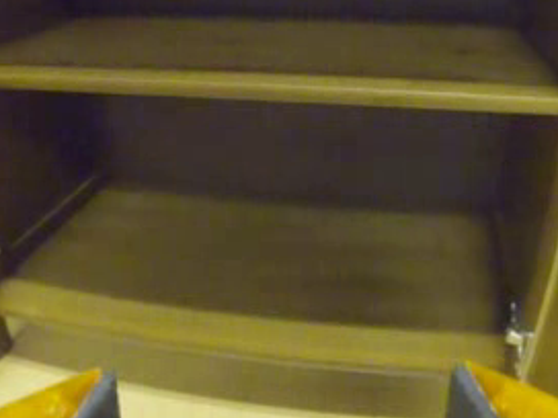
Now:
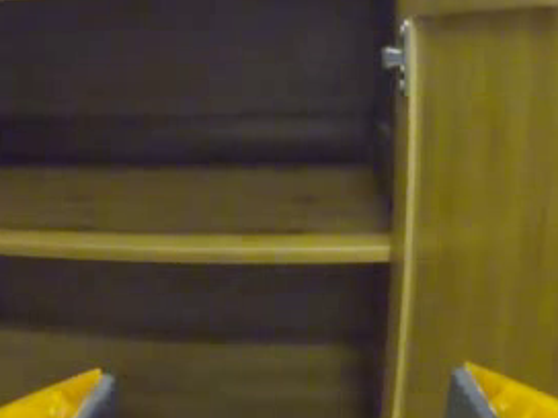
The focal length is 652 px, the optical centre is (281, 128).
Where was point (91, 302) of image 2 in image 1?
[221, 160]
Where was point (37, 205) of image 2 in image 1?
[186, 51]
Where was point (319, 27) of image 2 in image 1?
out of view
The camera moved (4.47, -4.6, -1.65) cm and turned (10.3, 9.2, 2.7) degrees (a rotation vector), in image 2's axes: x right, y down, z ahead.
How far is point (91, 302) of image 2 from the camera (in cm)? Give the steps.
Match in image 1: (221, 160)
Lens distortion: too large to triangulate
Depth ~ 77.3 cm
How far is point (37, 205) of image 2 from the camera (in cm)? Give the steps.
Match in image 1: (186, 51)
Lens distortion: too large to triangulate
Depth ~ 51.2 cm
